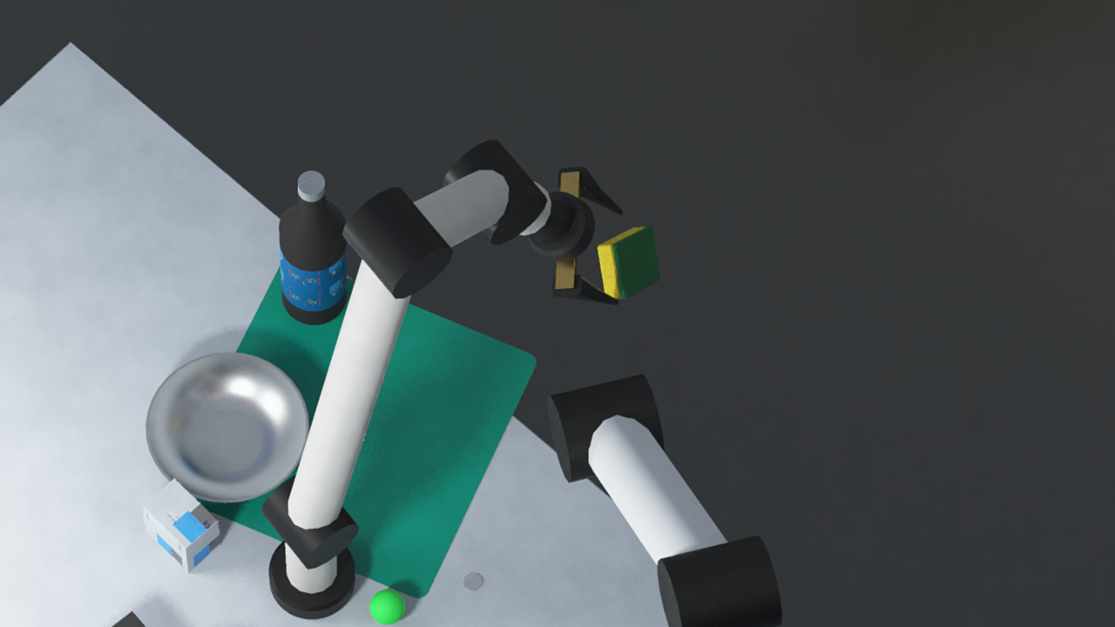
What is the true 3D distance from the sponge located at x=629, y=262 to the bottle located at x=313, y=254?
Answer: Approx. 0.38 m
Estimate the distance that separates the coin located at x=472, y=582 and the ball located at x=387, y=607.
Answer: Approx. 0.11 m
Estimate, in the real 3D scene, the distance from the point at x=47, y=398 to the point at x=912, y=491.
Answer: Approx. 1.35 m
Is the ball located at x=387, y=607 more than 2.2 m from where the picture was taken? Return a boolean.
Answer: True
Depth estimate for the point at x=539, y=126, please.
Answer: Approx. 5.64 m
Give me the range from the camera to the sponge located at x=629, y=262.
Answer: Approx. 4.37 m
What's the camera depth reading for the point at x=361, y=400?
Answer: Approx. 4.10 m
